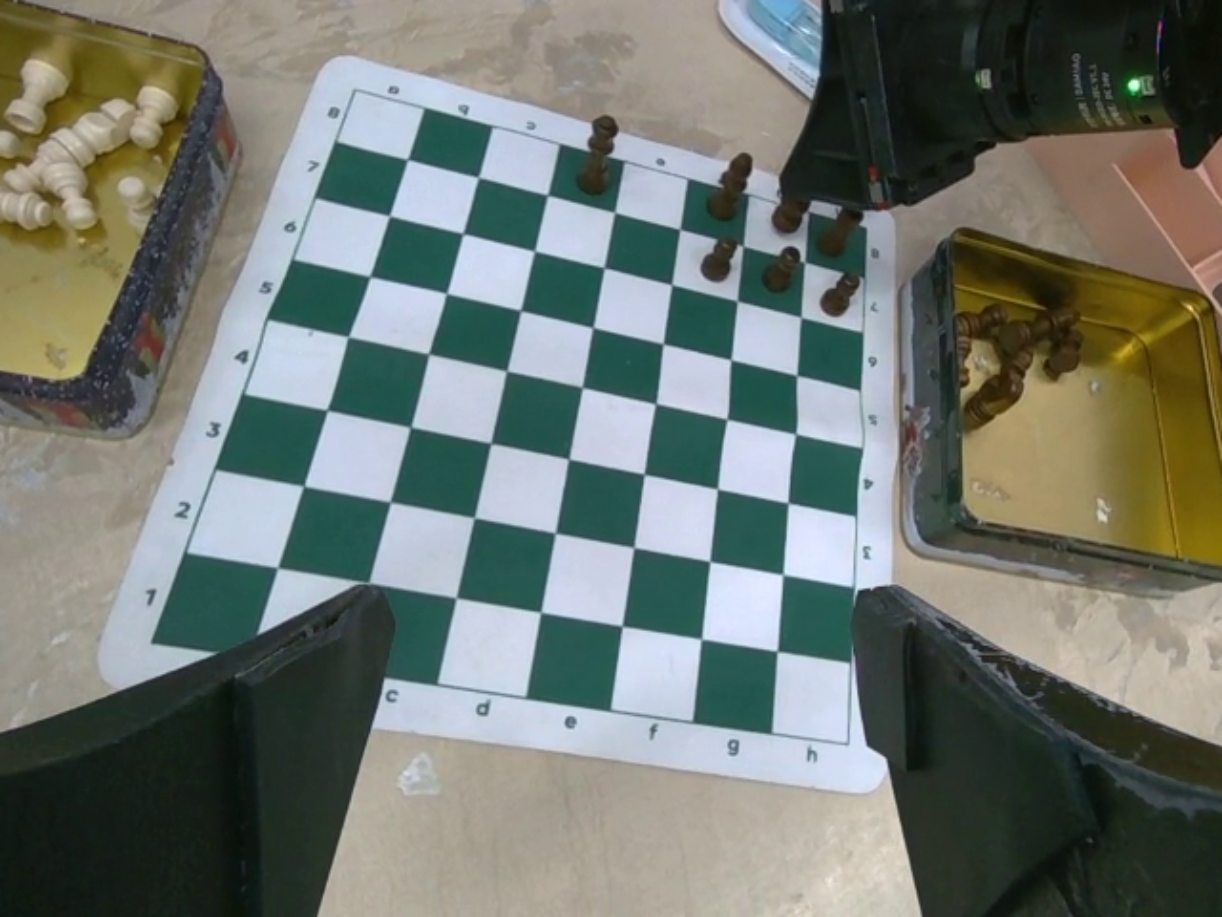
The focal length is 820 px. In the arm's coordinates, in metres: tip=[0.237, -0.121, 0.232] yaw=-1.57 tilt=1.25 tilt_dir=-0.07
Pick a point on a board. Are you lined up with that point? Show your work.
Board: at (529, 430)
Spot straight below the gripper: (532, 731)
Gap right in the image ≈ -0.012 m
Gap up in the image ≈ 0.136 m
Image right, in the arm's axes = (cos(yaw), sin(yaw)) = (cos(-1.57), sin(-1.57)) = (0.001, -1.000)
Image up, in the arm's axes = (-sin(yaw), cos(yaw)) = (1.000, 0.001)
Move = gap right · image right + gap up · image up = -0.012 · (0.001, -1.000) + 0.136 · (1.000, 0.001) = (0.136, 0.012) m
Target = tip + move = (0.237, -0.121) + (0.136, 0.012) = (0.373, -0.109) m
Distance to move = √(0.136² + 0.012²) = 0.137 m
Lined up (within 0.02 m)? 0.137 ≥ 0.02, so no
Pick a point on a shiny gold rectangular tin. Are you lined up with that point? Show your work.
Shiny gold rectangular tin: at (1087, 491)
Spot straight below the gripper: (532, 731)
Gap right in the image ≈ 0.299 m
Gap up in the image ≈ 0.137 m
Image right, in the arm's axes = (cos(yaw), sin(yaw)) = (cos(-1.57), sin(-1.57)) = (0.001, -1.000)
Image up, in the arm's axes = (-sin(yaw), cos(yaw)) = (1.000, 0.001)
Move = gap right · image right + gap up · image up = 0.299 · (0.001, -1.000) + 0.137 · (1.000, 0.001) = (0.137, -0.299) m
Target = tip + move = (0.237, -0.121) + (0.137, -0.299) = (0.374, -0.420) m
Distance to move = √(0.137² + (-0.299)²) = 0.329 m
Lined up (within 0.02 m)? 0.329 ≥ 0.02, so no
